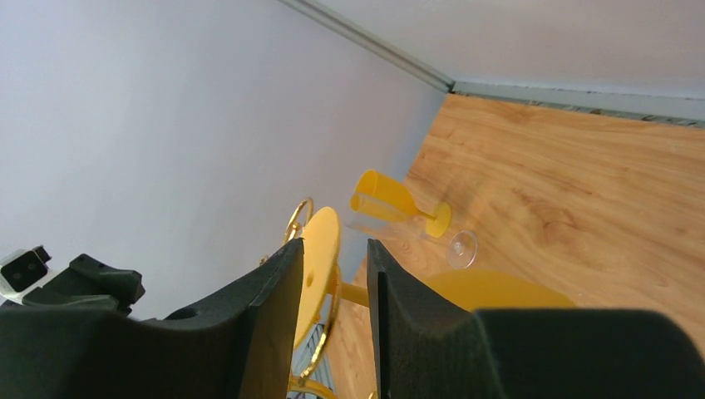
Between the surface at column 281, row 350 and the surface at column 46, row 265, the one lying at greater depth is the surface at column 46, row 265.
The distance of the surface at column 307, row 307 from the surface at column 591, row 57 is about 426 millimetres.
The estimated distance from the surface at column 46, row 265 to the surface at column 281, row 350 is 545 millimetres.
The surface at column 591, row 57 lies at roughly 393 millimetres from the camera.
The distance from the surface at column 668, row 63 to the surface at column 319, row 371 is 896 millimetres.
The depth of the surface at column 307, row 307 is 154 millimetres.
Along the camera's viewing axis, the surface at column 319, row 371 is 911 millimetres out.
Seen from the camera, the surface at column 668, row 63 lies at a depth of 334 millimetres.
